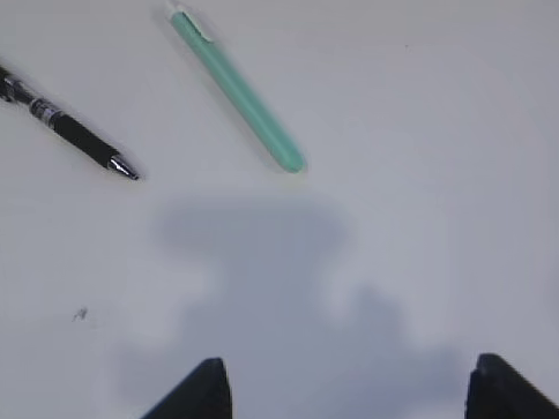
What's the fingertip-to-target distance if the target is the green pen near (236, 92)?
22.7 centimeters
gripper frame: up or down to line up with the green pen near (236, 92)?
up
